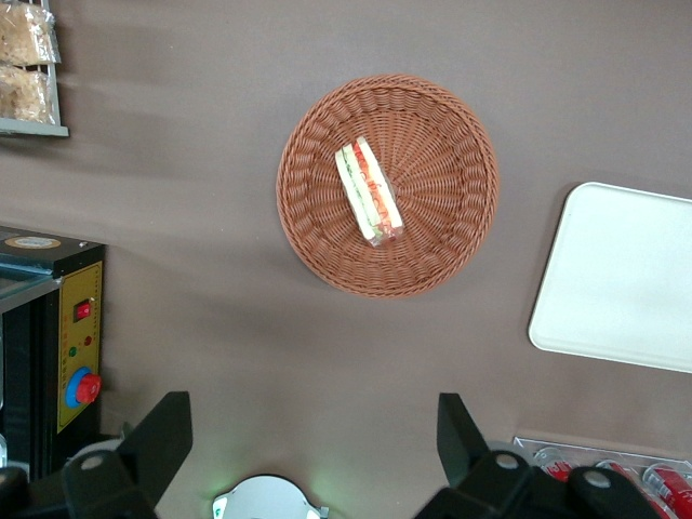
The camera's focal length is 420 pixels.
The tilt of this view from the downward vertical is 13°.
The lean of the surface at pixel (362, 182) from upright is 47°.
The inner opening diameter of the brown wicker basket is 0.273 m.
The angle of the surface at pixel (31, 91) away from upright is 75°.
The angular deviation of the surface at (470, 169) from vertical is 30°.
